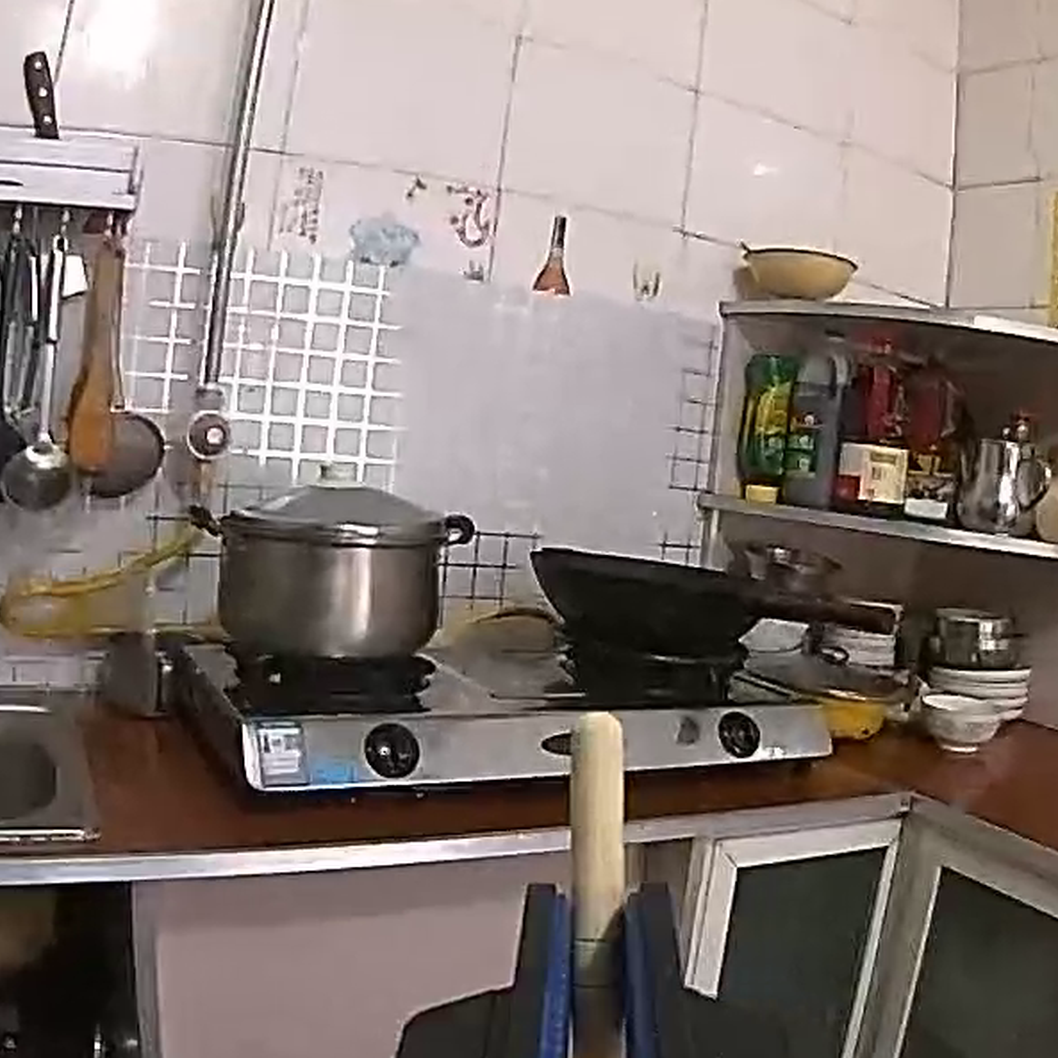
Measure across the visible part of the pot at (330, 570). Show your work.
True span ≈ 18.4 cm
Opposite edges: (332, 486), (332, 659)
Span in pixels = 659 - 486 = 173 px
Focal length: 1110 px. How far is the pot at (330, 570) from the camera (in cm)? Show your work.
Distance from the camera = focal length · true span / span in pixels = 1110 · 18.4 / 173 = 118.1 cm
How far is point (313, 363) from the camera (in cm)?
143.5
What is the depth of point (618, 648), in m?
1.349
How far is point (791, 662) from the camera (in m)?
1.661
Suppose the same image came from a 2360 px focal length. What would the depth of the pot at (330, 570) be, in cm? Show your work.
Distance from the camera = focal length · true span / span in pixels = 2360 · 18.4 / 173 = 251.0 cm
